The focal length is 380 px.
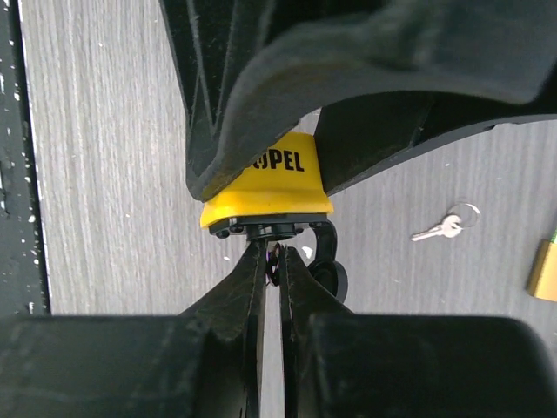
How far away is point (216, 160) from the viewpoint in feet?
0.347

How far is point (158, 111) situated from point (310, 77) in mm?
230

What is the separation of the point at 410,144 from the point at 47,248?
0.259 meters

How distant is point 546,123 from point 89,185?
36.0 cm

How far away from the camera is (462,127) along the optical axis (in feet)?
0.325

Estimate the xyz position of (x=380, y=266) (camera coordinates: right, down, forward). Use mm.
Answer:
(84, 47, 309)

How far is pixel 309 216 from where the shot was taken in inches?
5.56

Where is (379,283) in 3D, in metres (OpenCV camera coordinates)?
(0.084, 0.062, 0.312)

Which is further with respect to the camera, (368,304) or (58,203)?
(368,304)

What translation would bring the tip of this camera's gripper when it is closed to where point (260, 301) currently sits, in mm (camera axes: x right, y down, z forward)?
(-2, 5, -61)

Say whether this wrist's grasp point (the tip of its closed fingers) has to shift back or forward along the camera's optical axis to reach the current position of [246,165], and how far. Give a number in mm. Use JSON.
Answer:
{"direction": "back", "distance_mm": 42}

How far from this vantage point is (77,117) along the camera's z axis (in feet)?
0.830

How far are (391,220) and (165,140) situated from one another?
183 millimetres

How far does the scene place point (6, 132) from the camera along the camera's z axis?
24.8 centimetres

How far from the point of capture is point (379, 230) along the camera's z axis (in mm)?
302

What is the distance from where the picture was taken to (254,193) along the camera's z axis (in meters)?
0.130

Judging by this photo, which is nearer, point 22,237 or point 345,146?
point 345,146

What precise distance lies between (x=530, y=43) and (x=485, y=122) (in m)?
0.065

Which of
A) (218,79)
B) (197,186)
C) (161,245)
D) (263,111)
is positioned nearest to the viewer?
(263,111)

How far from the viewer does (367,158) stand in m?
0.128

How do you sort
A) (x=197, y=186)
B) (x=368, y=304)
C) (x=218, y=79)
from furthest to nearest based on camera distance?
(x=368, y=304)
(x=197, y=186)
(x=218, y=79)

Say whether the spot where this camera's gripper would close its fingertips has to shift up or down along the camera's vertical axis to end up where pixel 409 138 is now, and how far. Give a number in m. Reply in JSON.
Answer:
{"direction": "up", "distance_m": 0.038}

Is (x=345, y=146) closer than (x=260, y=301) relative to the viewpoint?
No

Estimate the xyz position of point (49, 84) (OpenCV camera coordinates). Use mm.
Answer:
(-151, -82, 246)

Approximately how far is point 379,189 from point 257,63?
25.3 cm

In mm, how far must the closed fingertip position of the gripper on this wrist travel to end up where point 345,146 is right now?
50

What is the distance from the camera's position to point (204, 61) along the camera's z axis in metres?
0.097
